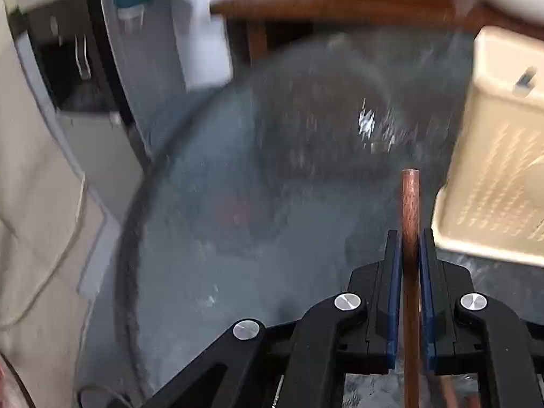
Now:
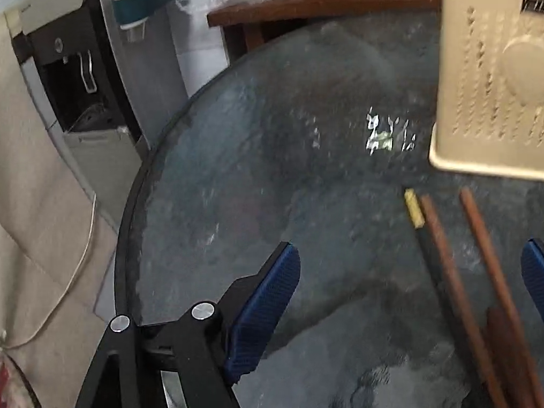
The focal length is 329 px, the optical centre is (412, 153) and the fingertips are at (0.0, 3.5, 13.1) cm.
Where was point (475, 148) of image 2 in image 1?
[478, 232]
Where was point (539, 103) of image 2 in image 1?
out of view
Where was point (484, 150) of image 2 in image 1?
[487, 235]
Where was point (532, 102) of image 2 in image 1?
out of view
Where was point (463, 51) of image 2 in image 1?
[486, 159]
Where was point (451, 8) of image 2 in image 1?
[483, 121]
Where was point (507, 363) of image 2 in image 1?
out of view
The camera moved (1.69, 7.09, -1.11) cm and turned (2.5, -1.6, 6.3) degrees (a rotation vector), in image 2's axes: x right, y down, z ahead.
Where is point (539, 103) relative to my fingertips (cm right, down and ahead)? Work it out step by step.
In image 1: out of view, so can't triangulate
Depth ≈ 21.3 cm
Right of the camera ≈ 8.8 cm
Down from the camera ≈ -3.5 cm
From the fingertips = (right, down, depth) - fingertips = (8.8, -3.5, 21.3) - (0.0, 3.5, 13.1) = (8.8, -7.0, 8.2) cm
Between the fingers? no
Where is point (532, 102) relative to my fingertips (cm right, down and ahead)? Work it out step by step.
In image 1: out of view, so can't triangulate
Depth ≈ 21.4 cm
Right of the camera ≈ 8.3 cm
Down from the camera ≈ -3.5 cm
From the fingertips = (right, down, depth) - fingertips = (8.3, -3.5, 21.4) - (0.0, 3.5, 13.1) = (8.3, -7.0, 8.3) cm
Between the fingers? no
